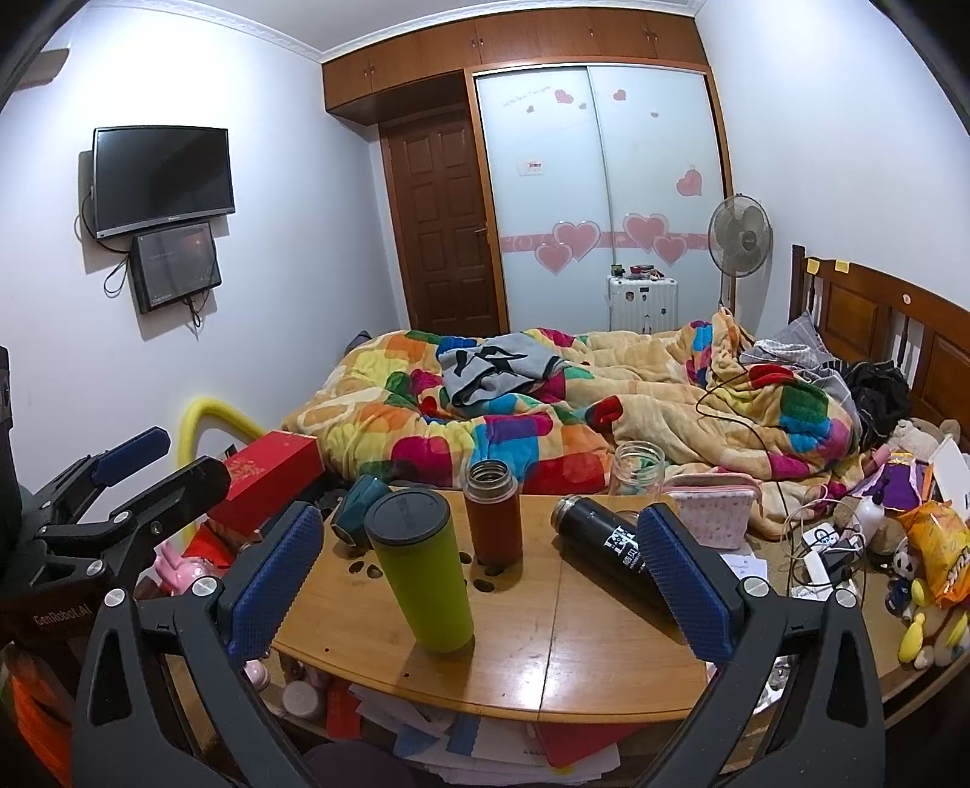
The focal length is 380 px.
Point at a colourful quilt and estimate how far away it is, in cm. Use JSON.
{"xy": [546, 413], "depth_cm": 83.3}
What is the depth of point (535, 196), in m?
1.996
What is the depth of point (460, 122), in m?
2.302
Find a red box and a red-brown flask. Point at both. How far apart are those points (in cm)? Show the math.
Red box: pixel (267, 485), depth ≈ 65.1 cm
Red-brown flask: pixel (493, 513), depth ≈ 38.3 cm
Gap across the image ≈ 43.6 cm
Depth gap = 65.1 − 38.3 = 26.8 cm
Total distance = √(gap across the image² + depth gap²) = √(43.6² + 26.8²) = 51.2 cm
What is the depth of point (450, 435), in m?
0.784
